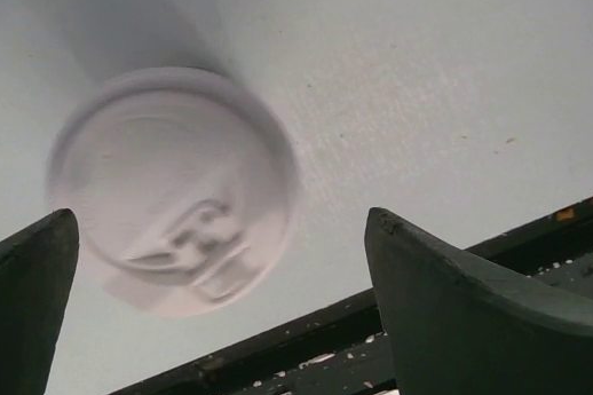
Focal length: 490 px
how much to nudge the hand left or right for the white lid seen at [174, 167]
Left by 1.5 centimetres.
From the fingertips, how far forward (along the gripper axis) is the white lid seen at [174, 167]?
1.9 centimetres.
